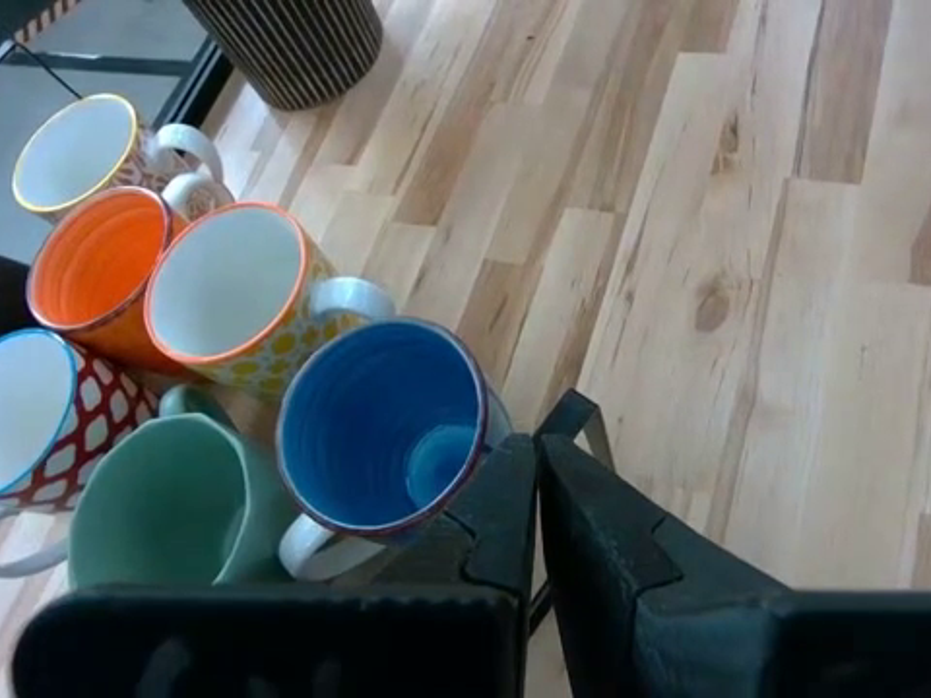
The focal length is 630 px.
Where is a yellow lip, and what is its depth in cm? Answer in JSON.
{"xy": [134, 125], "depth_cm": 35.0}
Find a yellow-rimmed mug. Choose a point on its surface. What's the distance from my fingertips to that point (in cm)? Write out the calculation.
Where the fingertips would meet: pixel (543, 464), depth ~ 11.0 cm
Yellow-rimmed mug: pixel (90, 152), depth ~ 35.7 cm
Forward = object depth - fingertip depth = 35.7 - 11.0 = 24.7 cm
Right of the fingertips ~ -23.6 cm
Down from the fingertips ~ -13.5 cm
Straight-line distance = sqrt(forward**2 + right**2 + down**2) = sqrt(24.7**2 + (-23.6)**2 + (-13.5)**2) = 36.7 cm
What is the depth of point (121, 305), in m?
0.30
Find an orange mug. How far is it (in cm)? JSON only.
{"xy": [103, 245], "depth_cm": 34.3}
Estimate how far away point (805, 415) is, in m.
0.34
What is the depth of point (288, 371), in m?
0.29
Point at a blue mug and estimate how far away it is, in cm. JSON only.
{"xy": [392, 419], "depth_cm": 30.6}
